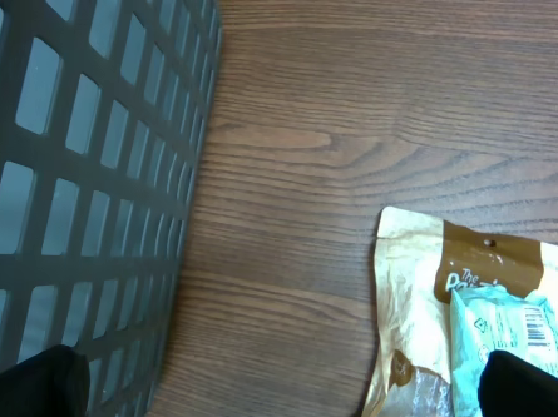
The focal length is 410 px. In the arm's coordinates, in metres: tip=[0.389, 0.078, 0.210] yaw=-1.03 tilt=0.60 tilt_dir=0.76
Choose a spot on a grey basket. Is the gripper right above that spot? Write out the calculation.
Grey basket: at (44, 95)
Going straight down, the gripper lands at: (314, 306)
Offset right in the image ≈ -0.070 m
Offset up in the image ≈ 0.074 m
Image right, in the arm's axes = (cos(yaw), sin(yaw)) = (cos(-1.03), sin(-1.03)) = (0.515, -0.857)
Image up, in the arm's axes = (-sin(yaw), cos(yaw)) = (0.857, 0.515)
Move = offset right × image right + offset up × image up = -0.070 × (0.515, -0.857) + 0.074 × (0.857, 0.515) = (0.027, 0.098) m
New position = tip + move = (0.389, 0.078) + (0.027, 0.098) = (0.416, 0.176) m
Distance to move = √(0.027² + 0.098²) = 0.102 m
Lined up (within 0.02 m)? 0.102 ≥ 0.02, so no
